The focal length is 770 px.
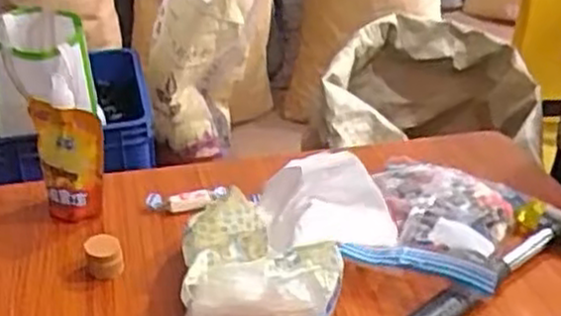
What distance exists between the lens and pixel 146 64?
2.121 m

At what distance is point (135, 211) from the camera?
656 mm

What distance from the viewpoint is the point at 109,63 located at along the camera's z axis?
1885 millimetres

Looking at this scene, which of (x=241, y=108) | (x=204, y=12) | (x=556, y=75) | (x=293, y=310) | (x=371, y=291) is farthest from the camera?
(x=241, y=108)

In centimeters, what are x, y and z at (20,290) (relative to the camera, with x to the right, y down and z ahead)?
(-18.7, 9.5, 54.7)

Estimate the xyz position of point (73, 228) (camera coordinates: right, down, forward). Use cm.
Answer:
(-16.9, 5.8, 62.4)

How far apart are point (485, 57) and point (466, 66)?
0.031 m

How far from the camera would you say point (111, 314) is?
0.539m

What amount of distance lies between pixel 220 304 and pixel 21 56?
1.033 m

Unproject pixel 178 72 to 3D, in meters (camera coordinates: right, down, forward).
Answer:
(-0.250, -0.210, 1.883)

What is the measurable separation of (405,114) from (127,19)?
1.565 metres

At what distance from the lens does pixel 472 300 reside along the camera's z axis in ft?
1.771

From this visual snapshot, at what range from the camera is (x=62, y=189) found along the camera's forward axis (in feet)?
2.067

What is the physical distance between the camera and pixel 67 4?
6.232 feet

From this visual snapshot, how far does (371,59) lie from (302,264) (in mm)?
661

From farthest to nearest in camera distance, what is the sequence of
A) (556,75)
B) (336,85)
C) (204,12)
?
(204,12)
(556,75)
(336,85)

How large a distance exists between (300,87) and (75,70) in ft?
3.141

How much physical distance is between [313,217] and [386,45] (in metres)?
0.620

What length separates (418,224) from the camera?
1.919 ft

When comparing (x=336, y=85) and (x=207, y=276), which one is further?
(x=336, y=85)

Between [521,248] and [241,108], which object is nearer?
[521,248]

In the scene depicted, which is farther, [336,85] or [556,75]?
[556,75]

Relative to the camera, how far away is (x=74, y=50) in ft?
4.568
